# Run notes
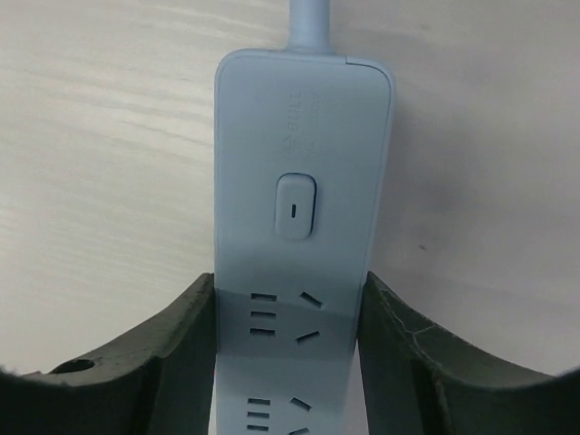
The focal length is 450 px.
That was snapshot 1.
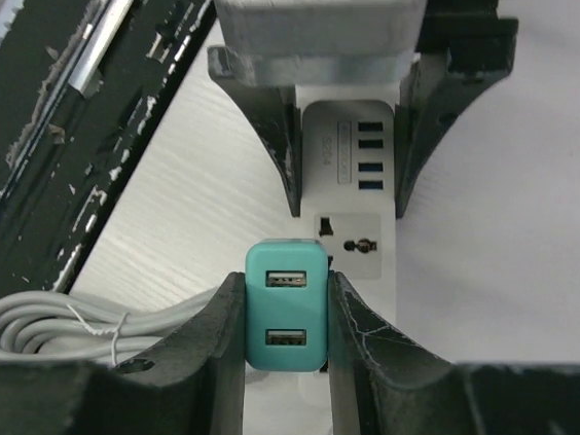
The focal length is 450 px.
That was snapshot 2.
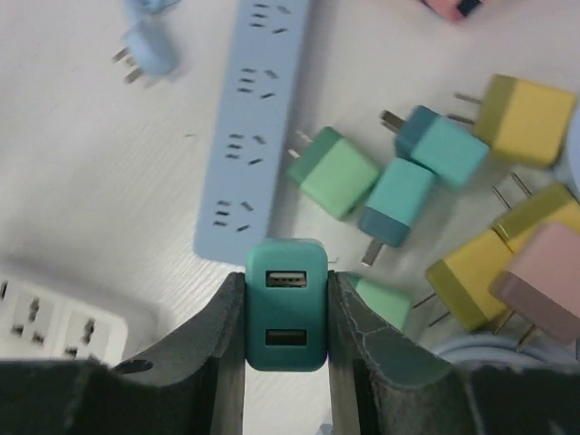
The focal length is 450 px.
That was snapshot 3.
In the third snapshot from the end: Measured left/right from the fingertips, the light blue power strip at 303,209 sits 0.004 metres right.
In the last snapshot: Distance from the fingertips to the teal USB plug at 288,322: 0.019 metres.
